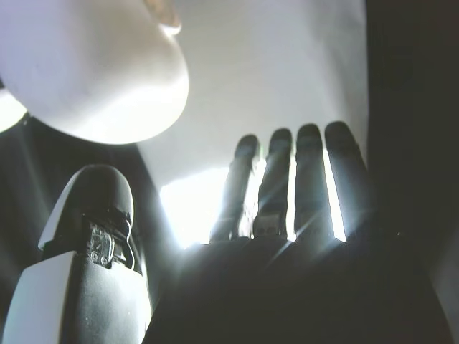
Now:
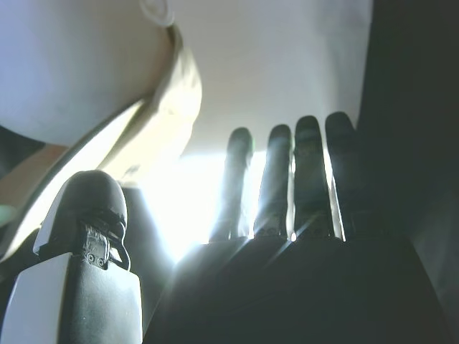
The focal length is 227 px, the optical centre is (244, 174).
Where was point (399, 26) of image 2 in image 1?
[390, 22]
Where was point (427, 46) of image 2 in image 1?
[421, 35]
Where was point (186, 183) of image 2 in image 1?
[205, 196]
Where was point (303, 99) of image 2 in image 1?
[309, 101]
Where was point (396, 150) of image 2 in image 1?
[409, 140]
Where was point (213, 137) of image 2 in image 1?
[227, 148]
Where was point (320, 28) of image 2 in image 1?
[316, 34]
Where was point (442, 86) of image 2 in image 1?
[443, 69]
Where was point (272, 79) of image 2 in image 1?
[277, 87]
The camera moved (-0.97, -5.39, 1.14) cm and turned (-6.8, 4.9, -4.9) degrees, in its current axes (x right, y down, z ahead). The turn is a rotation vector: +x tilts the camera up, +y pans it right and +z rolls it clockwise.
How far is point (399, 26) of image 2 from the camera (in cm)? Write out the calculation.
Same point in image 1: (390, 22)
Lens distortion: too large to triangulate
Estimated depth ~ 42.6 cm
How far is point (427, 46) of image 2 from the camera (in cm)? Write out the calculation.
Same point in image 1: (421, 35)
Lens distortion: too large to triangulate
Estimated depth ~ 41.7 cm
